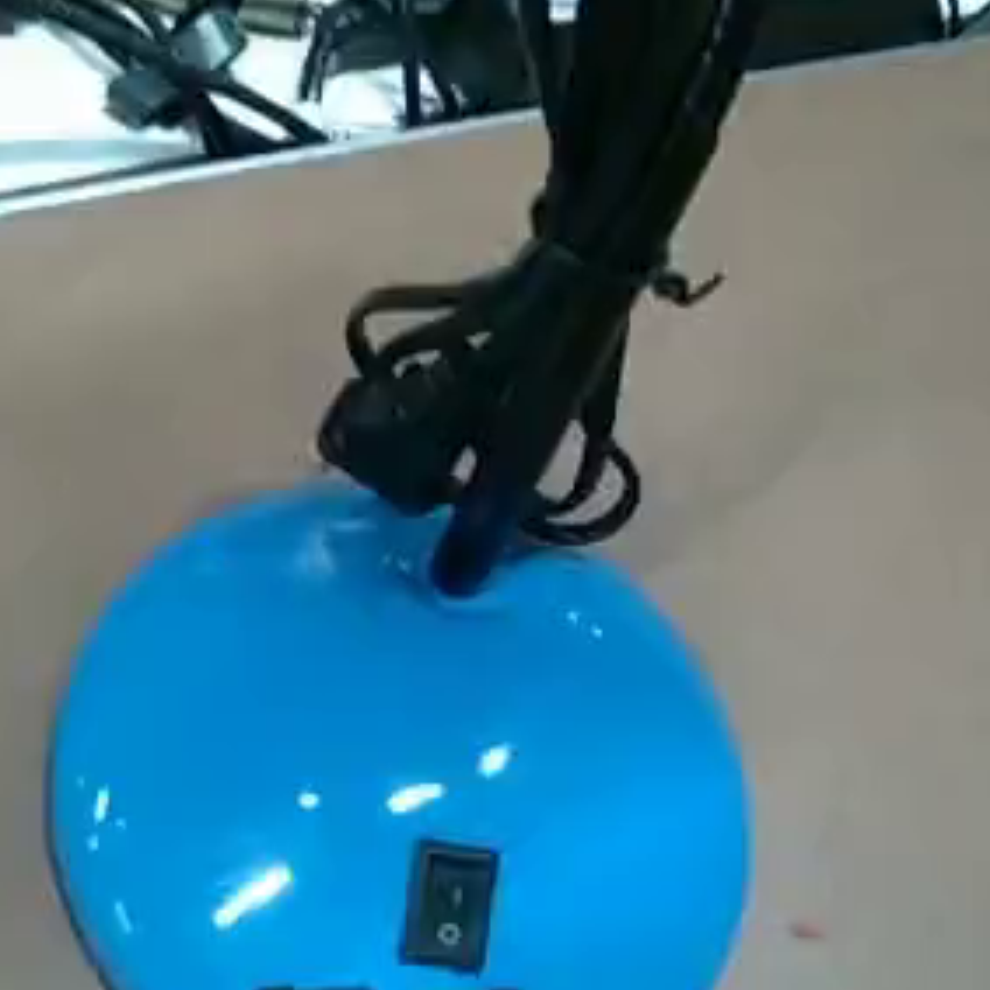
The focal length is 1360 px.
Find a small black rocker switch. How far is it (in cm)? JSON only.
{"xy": [453, 904], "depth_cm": 22.7}
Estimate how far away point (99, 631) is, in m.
0.262
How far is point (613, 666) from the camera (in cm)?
29.0
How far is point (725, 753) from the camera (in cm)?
28.7
